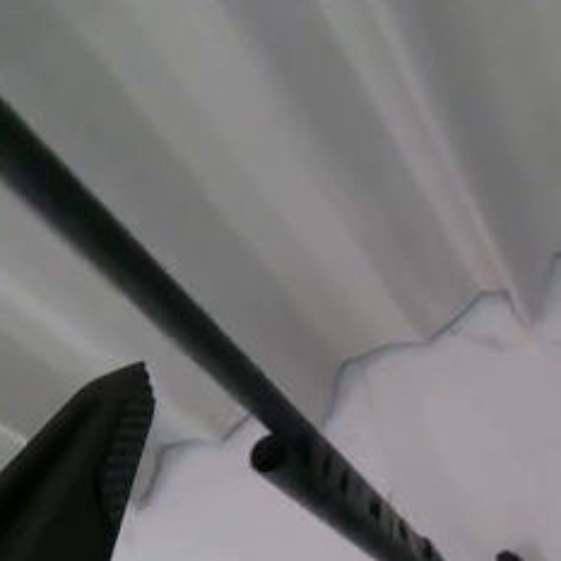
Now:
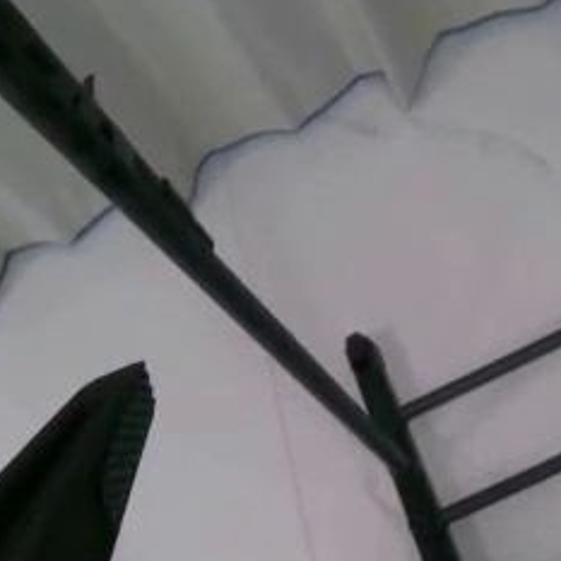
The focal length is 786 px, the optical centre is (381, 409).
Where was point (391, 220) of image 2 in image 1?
[524, 434]
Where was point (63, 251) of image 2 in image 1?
[213, 448]
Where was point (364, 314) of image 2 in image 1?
[509, 528]
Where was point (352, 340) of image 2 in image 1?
[502, 558]
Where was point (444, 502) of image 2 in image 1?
out of view
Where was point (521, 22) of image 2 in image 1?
out of view
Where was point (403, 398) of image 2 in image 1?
out of view
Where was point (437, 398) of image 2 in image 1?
out of view
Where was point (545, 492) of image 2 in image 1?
out of view
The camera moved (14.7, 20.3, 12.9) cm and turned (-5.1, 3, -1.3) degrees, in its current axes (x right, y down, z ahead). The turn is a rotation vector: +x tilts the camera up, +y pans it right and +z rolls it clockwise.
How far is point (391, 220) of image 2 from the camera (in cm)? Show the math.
In image 1: (524, 434)
Lens distortion: small
Corrected for the turn = (524, 434) rotated by (5.1, -3, 1.3) degrees = (482, 367)
Parallax in y = 367 - 220 = 147 px
Pixels from centre = 367 - 409 = -42 px
Depth = (focal length * move down - pixels from centre * move ahead) / parallax = (786 * 20.3 - (-42) * 12.9) / 147 = (15955.8 - (-541.8)) / 147 = 16497.6 / 147 = 112.2 cm
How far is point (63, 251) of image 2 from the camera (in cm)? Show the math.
In image 1: (213, 448)
Lens distortion: small
Corrected for the turn = (213, 448) rotated by (5.1, -3, 1.3) degrees = (169, 374)
Parallax in y = 374 - 251 = 123 px
Pixels from centre = 374 - 409 = -35 px
Depth = (focal length * move down - pixels from centre * move ahead) / parallax = (786 * 20.3 - (-35) * 12.9) / 123 = (15955.8 - (-451.5)) / 123 = 16407.3 / 123 = 133.4 cm
